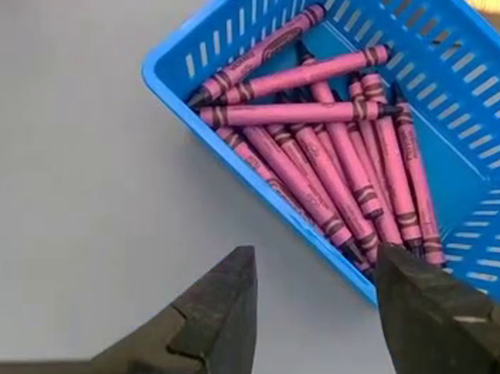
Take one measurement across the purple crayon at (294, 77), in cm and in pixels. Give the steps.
Real span ~ 8.1 cm
Edge pixels: (220, 97), (389, 53)
Apparent span = sqrt((389 - 220)**2 + (97 - 53)**2) = 175 px
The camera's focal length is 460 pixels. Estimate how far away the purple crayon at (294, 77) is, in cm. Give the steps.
Depth = focal length * real span / apparent span = 460 * 8.1 / 175 = 21.3 cm
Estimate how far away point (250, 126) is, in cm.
20.0
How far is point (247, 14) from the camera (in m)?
0.179
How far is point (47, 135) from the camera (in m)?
0.197
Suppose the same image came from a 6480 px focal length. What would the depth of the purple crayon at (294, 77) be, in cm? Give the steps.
Depth = focal length * real span / apparent span = 6480 * 8.1 / 175 = 299.9 cm
